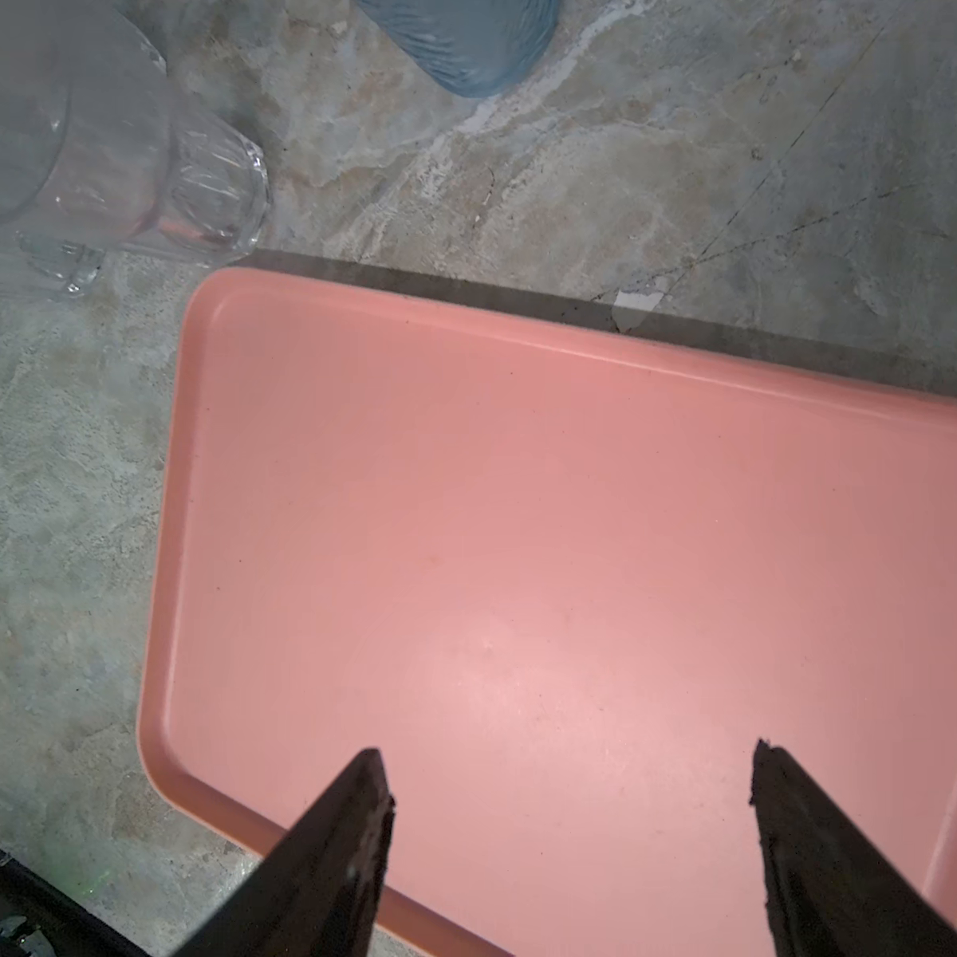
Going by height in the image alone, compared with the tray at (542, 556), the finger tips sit lower.
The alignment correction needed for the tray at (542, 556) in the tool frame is 0.7 centimetres to the left and 4.5 centimetres down.
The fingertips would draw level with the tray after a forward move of 13.0 centimetres.
